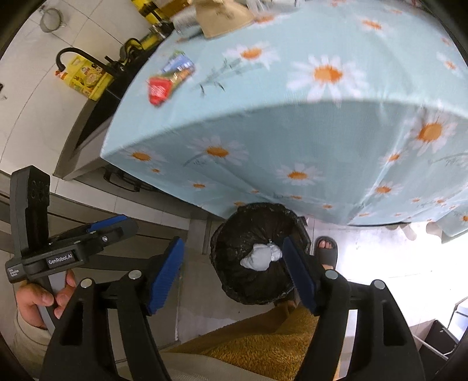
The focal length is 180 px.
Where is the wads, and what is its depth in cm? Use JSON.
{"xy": [259, 258], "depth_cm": 47.4}
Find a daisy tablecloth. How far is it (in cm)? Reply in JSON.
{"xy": [292, 132], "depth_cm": 12.4}
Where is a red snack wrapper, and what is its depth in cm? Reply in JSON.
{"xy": [159, 89], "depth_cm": 15.0}
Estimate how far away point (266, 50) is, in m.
0.118
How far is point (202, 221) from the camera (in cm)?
112.7
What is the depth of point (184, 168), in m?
0.237
